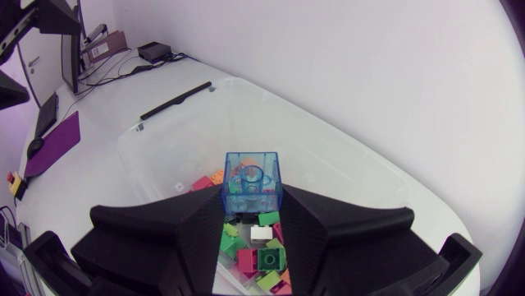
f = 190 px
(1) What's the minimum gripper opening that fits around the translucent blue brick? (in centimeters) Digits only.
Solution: 3.2
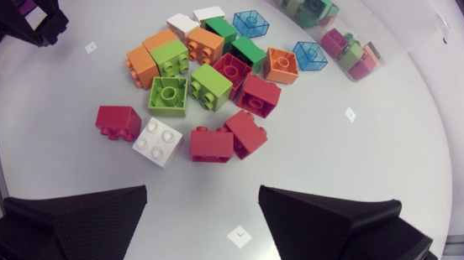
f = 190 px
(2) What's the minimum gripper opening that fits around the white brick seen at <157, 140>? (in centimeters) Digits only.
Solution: 3.3
